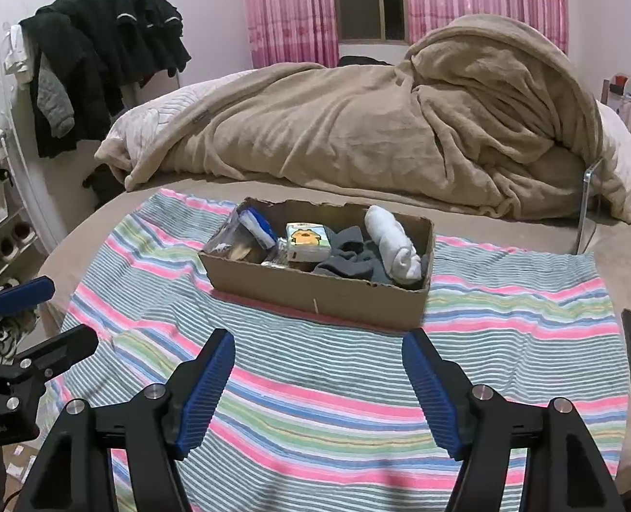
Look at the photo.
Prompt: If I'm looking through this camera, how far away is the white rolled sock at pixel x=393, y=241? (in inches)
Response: roughly 11.5 inches

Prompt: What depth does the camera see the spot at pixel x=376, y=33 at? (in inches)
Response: roughly 88.6 inches

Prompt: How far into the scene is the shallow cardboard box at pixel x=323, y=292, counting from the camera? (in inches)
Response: roughly 11.5 inches

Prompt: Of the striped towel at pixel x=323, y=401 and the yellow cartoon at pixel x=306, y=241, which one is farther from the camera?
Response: the yellow cartoon

